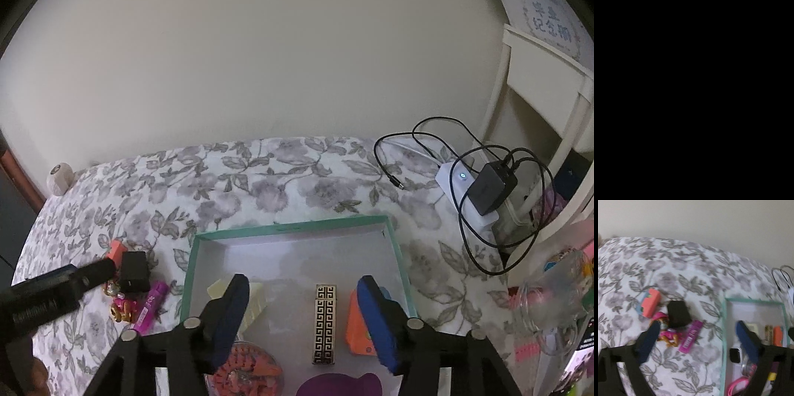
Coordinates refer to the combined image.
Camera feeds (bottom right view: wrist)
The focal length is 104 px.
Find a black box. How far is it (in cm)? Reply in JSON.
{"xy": [678, 314], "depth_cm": 20.7}
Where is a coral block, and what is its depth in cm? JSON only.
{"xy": [652, 302], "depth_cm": 22.1}
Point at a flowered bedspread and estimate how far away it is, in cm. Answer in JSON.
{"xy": [631, 272], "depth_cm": 27.6}
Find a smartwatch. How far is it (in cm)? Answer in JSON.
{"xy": [734, 354], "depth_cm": 18.3}
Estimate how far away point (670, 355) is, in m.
0.189
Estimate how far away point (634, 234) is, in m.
0.384
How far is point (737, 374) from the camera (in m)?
0.177
